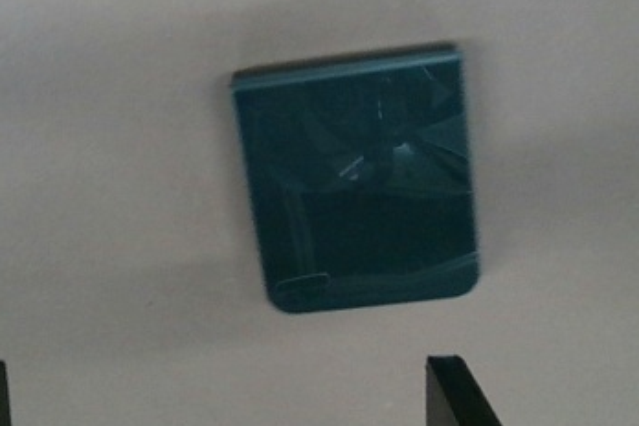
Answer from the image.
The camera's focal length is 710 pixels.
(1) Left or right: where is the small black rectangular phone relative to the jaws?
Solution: Right
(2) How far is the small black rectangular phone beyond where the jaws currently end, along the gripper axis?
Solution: 2.4 inches
